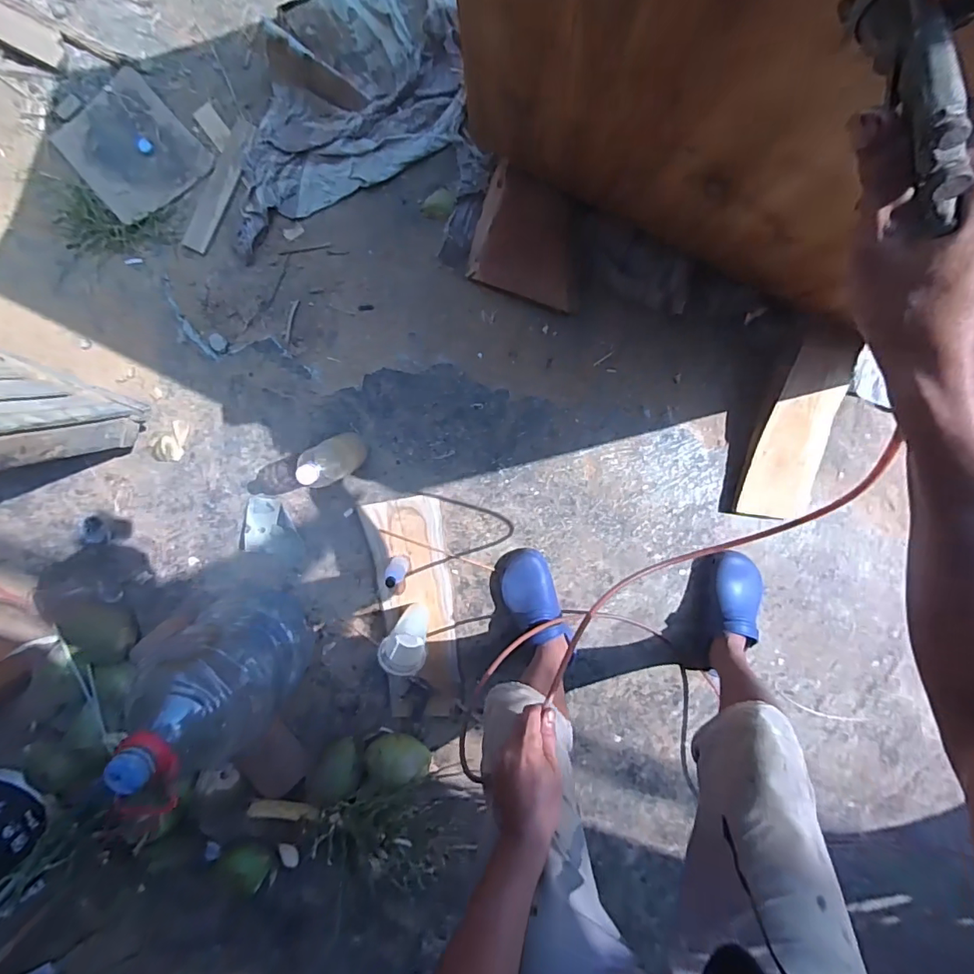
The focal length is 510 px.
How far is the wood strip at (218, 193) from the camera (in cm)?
107.8
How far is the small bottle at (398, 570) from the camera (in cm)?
109.1
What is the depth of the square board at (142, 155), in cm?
107.6
